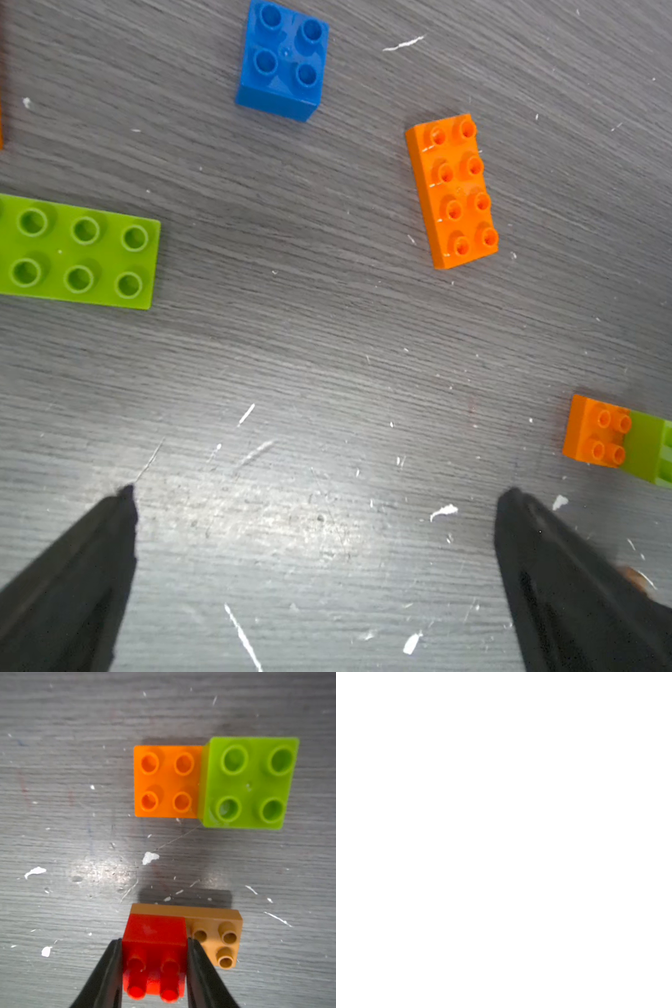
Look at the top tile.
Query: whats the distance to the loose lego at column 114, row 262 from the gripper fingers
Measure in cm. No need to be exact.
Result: About 11 cm straight-line.
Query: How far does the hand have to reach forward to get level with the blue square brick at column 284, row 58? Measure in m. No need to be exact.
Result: Around 0.12 m forward.
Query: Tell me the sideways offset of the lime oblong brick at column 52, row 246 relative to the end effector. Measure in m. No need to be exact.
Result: 0.09 m left, more or less.
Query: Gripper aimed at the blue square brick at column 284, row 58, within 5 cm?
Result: no
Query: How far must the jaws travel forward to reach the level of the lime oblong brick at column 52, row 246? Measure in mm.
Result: It's 72 mm.
